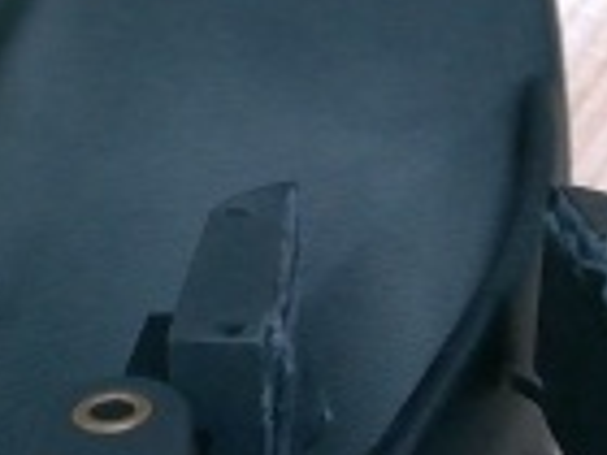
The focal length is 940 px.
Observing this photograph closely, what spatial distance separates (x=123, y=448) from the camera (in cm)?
6.9

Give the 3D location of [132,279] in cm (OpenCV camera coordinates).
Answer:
(-2.6, 0.8, 14.4)

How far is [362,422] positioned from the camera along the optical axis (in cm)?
13.7

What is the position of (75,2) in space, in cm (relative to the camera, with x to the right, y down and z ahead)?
(-4.0, -4.0, 16.8)

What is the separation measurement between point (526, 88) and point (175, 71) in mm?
64

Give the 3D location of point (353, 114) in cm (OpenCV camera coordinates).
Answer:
(0.9, -2.0, 16.7)

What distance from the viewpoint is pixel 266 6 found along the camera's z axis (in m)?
0.17

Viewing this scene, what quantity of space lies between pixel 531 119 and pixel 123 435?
0.389ft

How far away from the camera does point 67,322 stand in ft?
0.45

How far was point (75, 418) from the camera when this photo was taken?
0.07 metres

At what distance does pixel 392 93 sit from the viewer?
16.9cm

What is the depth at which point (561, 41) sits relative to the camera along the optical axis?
184 millimetres

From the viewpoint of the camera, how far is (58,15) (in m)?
0.17

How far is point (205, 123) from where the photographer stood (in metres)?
0.16
